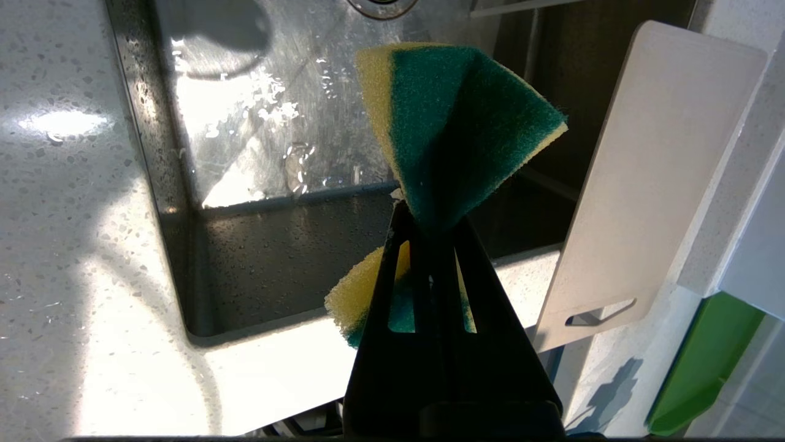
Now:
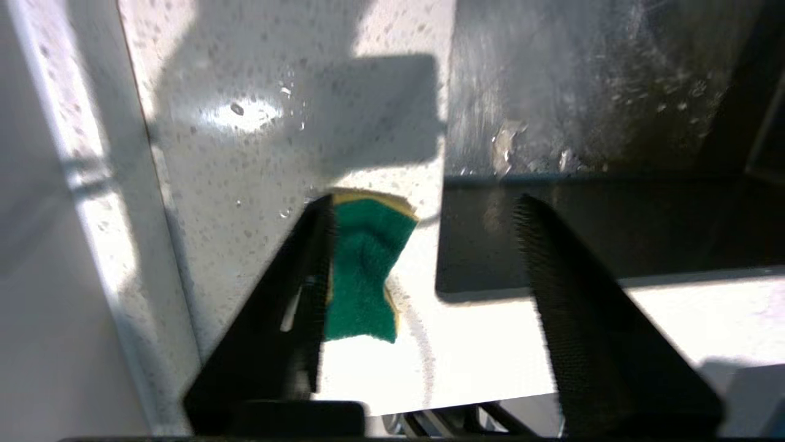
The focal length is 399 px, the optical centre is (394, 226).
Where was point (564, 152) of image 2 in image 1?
[355, 167]
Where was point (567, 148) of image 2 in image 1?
[357, 163]
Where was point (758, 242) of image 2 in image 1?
[500, 234]
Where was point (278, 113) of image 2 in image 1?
out of view
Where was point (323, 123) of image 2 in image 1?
out of view
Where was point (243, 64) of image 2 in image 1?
out of view
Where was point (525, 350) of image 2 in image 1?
[299, 370]
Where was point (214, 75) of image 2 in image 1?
out of view
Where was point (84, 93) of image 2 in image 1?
out of view
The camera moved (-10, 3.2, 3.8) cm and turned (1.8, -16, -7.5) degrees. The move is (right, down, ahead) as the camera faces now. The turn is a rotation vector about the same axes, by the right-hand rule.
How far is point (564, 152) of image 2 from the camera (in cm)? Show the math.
In image 1: (355, 167)
Lens distortion: small
Corrected for the turn = (355, 167) rotated by (-1.8, 16, 7.5) degrees = (474, 182)
Disparity in x = 474 - 564 = -90 px
Pixels from centre = 474 - 394 = 80 px
Depth = (focal length * move right - pixels from centre * move ahead) / disparity = (399 * (-10) - 80 * 3.8) / (-90) = (-3990 - 304) / (-90) = -4294 / (-90) = 47.7 cm
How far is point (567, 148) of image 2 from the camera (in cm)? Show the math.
In image 1: (357, 163)
Lens distortion: small
Corrected for the turn = (357, 163) rotated by (-1.8, 16, 7.5) degrees = (477, 178)
Disparity in x = 477 - 567 = -90 px
Pixels from centre = 477 - 394 = 83 px
Depth = (focal length * move right - pixels from centre * move ahead) / disparity = (399 * (-10) - 83 * 3.8) / (-90) = (-3990 - 315.4) / (-90) = -4305.4 / (-90) = 47.8 cm
